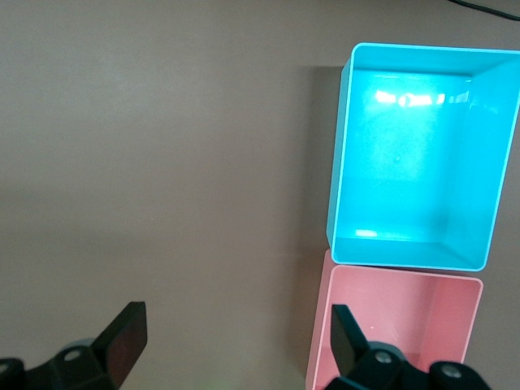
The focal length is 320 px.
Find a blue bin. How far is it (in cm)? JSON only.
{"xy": [426, 114], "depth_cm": 53.7}
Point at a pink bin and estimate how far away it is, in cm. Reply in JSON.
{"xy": [418, 312], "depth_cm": 60.5}
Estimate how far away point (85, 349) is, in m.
0.110
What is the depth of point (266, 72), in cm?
52.7
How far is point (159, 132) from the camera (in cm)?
55.0
